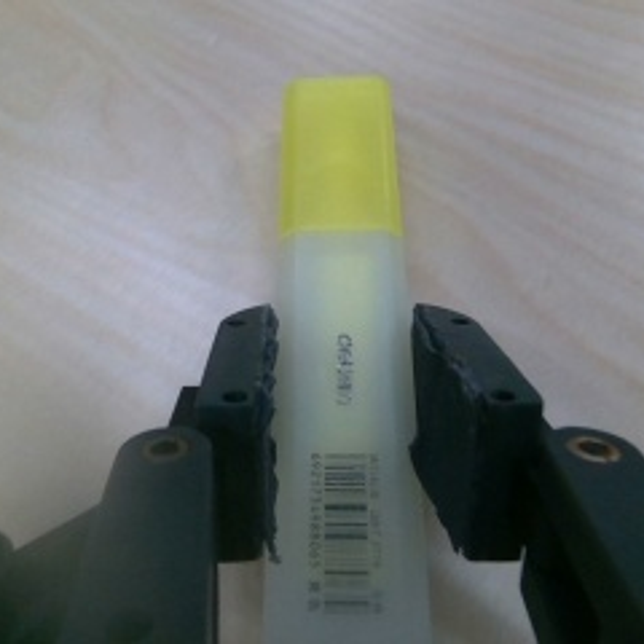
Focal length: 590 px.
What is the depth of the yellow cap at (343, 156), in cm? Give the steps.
Real size ≈ 2.4 cm
Edge pixels: (283, 156), (393, 156)
Size in pixels = 393 − 283 = 110 px
Depth = focal length × real size ÷ size in pixels = 590 × 2.4 ÷ 110 = 12.9 cm
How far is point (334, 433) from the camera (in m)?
0.09
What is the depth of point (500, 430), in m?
0.07
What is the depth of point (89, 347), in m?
0.12
